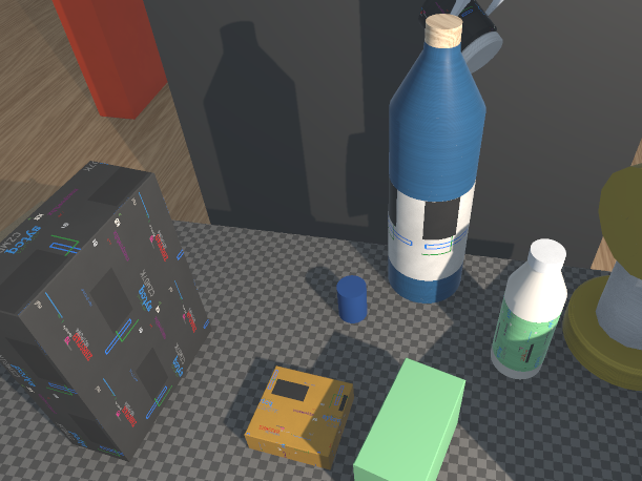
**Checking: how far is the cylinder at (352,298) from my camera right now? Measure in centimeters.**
58.9

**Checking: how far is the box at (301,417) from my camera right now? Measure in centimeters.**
51.3

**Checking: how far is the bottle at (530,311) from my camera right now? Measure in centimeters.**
47.4

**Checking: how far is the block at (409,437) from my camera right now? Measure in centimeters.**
43.6

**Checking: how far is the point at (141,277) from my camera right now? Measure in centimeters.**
49.0

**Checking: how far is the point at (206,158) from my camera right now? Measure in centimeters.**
116.7

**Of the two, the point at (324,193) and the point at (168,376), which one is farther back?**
point at (324,193)

